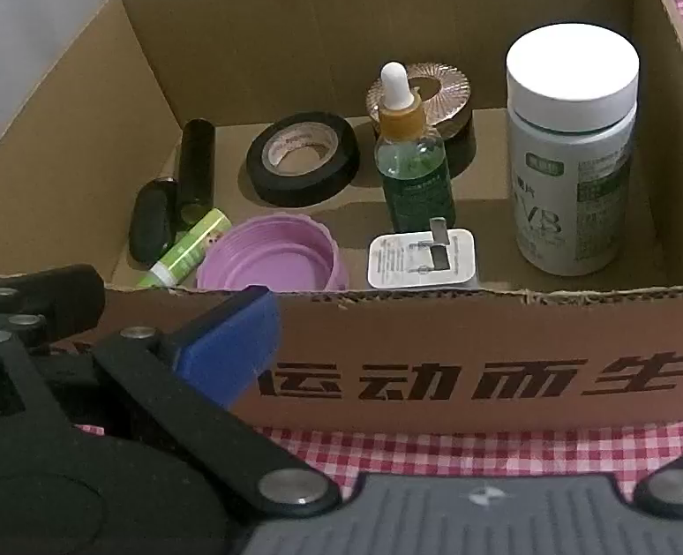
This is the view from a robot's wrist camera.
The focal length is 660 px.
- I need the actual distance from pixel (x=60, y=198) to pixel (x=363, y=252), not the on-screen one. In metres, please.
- 0.16 m
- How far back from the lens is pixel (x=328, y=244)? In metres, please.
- 0.31 m
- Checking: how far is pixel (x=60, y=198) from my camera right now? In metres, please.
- 0.33 m
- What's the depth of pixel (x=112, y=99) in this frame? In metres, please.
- 0.37 m
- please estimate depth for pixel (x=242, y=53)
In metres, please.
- 0.38 m
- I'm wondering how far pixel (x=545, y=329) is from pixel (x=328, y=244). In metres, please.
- 0.15 m
